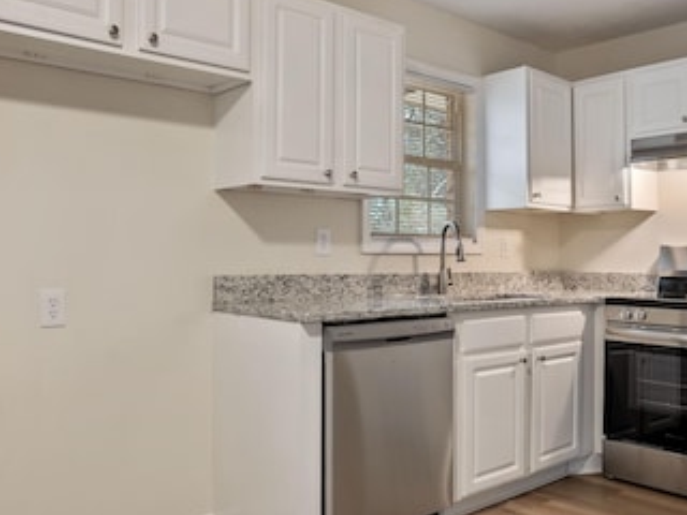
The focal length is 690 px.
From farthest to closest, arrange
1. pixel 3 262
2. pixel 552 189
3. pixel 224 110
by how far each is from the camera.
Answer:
pixel 552 189, pixel 224 110, pixel 3 262

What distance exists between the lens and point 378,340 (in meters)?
2.56

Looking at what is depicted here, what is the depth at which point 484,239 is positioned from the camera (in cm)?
396

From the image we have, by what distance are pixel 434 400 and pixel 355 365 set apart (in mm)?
456

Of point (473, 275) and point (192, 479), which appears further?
point (473, 275)

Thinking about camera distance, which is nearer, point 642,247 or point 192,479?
point 192,479

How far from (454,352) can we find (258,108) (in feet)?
4.12

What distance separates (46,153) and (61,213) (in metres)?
0.21

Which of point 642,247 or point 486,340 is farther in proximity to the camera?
point 642,247

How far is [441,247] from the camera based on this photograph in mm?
3720

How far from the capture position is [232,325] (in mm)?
2758

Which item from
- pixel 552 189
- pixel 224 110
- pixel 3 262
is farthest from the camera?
pixel 552 189

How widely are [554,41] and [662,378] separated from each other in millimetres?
2255

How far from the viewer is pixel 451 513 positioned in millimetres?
2912

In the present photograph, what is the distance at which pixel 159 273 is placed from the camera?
2750 mm

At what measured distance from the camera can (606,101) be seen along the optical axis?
3827 millimetres

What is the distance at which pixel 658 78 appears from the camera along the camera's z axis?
356 centimetres

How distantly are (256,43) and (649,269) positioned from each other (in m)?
2.63

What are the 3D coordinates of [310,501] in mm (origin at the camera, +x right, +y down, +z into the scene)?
(-110, 853, 2387)

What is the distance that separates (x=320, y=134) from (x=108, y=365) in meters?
1.21

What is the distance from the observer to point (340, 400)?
8.02ft

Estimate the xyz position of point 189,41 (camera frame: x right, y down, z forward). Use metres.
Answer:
(-0.52, -0.75, 2.50)

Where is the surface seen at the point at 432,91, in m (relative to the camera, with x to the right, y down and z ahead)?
(0.52, -0.94, 3.91)
